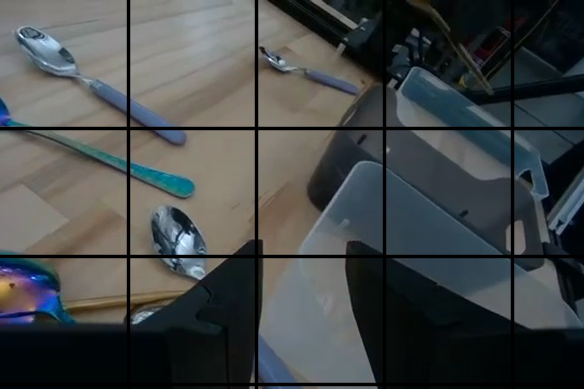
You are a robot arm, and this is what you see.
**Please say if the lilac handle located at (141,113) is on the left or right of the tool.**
left

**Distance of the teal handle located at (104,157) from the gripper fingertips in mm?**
219 mm

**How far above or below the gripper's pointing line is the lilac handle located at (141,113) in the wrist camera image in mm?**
up by 20 mm

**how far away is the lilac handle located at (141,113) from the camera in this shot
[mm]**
306 mm

